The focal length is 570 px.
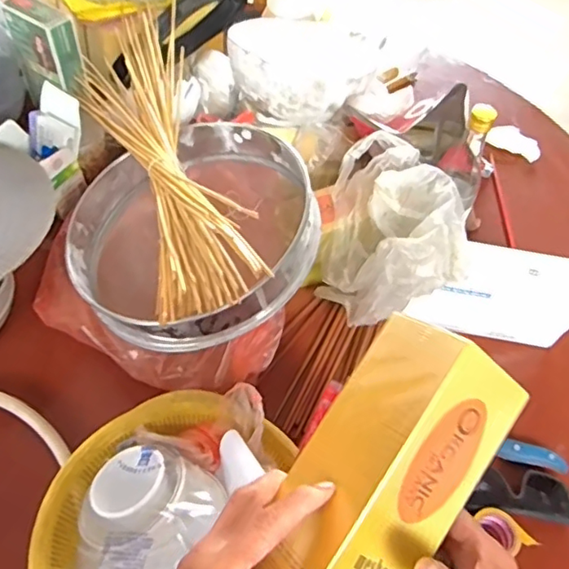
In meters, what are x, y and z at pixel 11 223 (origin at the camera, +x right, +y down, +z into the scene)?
(-0.332, -0.074, 0.699)

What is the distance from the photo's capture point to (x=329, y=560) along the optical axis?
30.9 cm

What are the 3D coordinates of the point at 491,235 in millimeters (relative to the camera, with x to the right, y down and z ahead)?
(325, -77, 902)

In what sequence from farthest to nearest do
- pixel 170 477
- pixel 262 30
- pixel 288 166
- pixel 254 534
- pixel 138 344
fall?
pixel 262 30 → pixel 288 166 → pixel 138 344 → pixel 170 477 → pixel 254 534

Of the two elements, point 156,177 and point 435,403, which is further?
point 156,177

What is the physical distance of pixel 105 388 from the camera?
2.841 ft

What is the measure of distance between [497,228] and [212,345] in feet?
1.707

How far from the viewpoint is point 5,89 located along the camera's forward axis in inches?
36.82

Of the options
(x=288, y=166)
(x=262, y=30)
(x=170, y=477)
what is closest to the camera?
(x=170, y=477)

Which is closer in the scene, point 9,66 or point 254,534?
point 254,534

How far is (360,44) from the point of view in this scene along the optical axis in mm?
880

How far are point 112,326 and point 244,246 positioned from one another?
0.216m

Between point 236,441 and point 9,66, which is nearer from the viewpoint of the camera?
point 236,441

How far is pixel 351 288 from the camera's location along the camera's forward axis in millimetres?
699

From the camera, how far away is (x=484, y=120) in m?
0.657

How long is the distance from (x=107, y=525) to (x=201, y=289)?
238 mm

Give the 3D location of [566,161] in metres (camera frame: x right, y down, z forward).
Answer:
(0.500, -0.218, 1.019)

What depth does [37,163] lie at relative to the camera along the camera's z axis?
78.3 centimetres

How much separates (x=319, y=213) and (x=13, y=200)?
38.9cm

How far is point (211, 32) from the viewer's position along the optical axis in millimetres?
1038

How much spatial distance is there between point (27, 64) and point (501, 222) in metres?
0.827

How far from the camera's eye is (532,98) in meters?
2.428

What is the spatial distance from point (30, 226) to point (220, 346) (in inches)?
10.84
